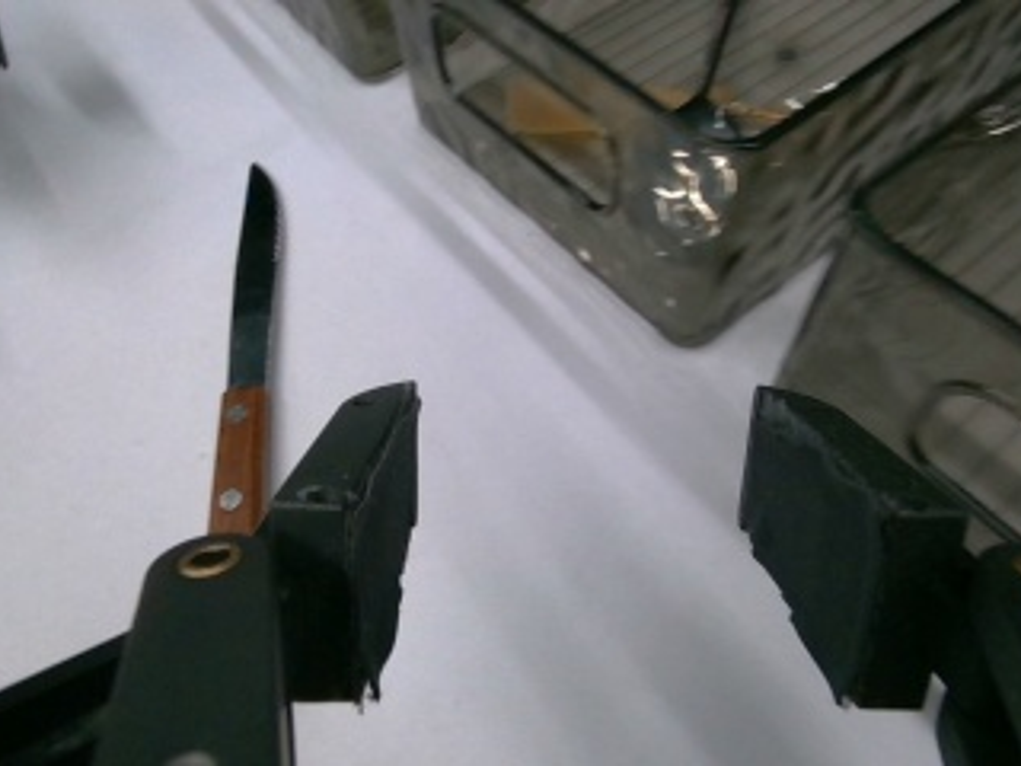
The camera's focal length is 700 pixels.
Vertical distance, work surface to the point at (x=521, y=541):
0 cm
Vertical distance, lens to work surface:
18 cm
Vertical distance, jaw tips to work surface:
8 cm
